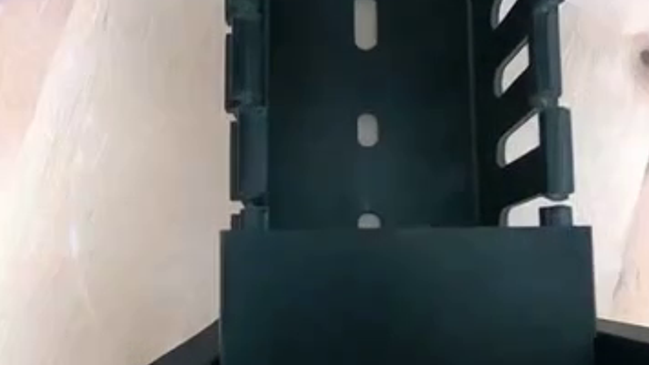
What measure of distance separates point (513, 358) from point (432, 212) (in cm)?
4.8

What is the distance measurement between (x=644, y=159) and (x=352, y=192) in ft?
0.219

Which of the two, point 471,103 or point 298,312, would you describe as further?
point 471,103

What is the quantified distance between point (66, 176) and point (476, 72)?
0.293 ft

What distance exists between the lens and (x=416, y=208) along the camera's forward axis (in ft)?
0.390

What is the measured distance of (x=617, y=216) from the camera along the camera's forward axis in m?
0.130

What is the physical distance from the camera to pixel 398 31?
126 millimetres

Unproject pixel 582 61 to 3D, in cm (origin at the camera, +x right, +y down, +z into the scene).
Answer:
(5.8, -2.7, 13.6)

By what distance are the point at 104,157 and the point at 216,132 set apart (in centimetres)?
2.5

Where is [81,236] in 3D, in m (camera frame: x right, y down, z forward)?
(-0.052, 0.012, 0.127)

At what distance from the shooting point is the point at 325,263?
0.074 m

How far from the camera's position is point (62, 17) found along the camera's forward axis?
5.35 inches

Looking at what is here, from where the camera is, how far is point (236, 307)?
0.074 meters

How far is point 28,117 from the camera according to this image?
132mm

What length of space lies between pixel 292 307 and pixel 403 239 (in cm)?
1.6

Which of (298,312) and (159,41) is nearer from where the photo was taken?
(298,312)

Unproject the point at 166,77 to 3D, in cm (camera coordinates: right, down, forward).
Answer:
(-3.5, -2.3, 13.4)

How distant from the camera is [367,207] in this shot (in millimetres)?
120

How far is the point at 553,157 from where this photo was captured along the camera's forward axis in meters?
0.085

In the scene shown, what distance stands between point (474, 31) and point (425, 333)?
7.3 centimetres

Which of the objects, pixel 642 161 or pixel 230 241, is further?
pixel 642 161
